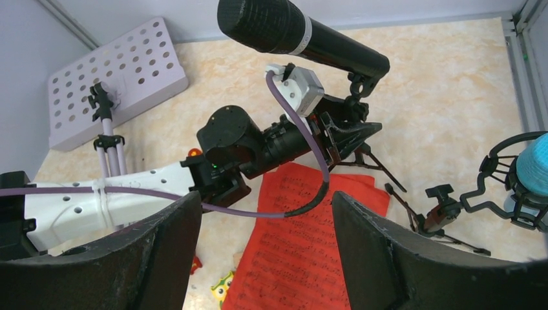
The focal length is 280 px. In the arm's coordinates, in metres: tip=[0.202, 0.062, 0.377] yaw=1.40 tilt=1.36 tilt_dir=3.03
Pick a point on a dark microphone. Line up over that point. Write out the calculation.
Dark microphone: pixel (265, 24)
Where the gripper would land: (327, 269)
Gap right in the picture ~ -0.001 m
Gap up in the picture ~ 0.128 m
Picture right, in the arm's axes = (cos(yaw), sin(yaw)) = (cos(1.40), sin(1.40)) = (0.170, 0.985)
Picture up, in the arm's axes = (-sin(yaw), cos(yaw)) = (-0.985, 0.170)
Move = gap right * picture right + gap up * picture up = -0.001 * (0.170, 0.985) + 0.128 * (-0.985, 0.170) = (-0.126, 0.021) m
Target = tip + move = (0.202, 0.062) + (-0.126, 0.021) = (0.076, 0.083) m
Length of the move = sqrt((-0.126)**2 + 0.021**2) = 0.128 m
Lined up already (within 0.02 m)? 0.128 >= 0.02, so no
